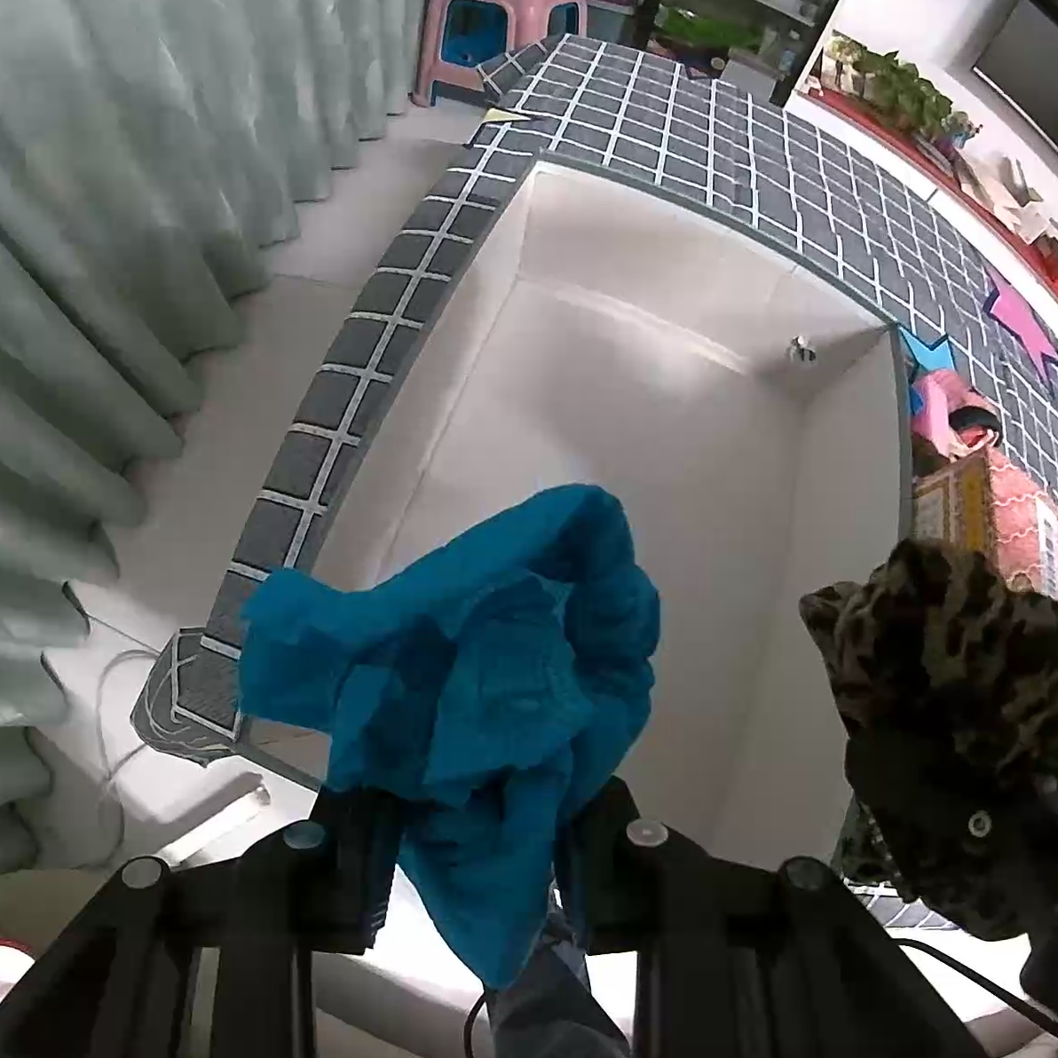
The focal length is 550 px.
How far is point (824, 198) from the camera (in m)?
0.33
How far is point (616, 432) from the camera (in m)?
0.27
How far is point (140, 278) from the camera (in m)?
0.60
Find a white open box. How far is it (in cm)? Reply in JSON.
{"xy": [663, 388], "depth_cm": 27.7}
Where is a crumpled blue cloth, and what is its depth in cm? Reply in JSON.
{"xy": [476, 645], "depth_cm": 8.6}
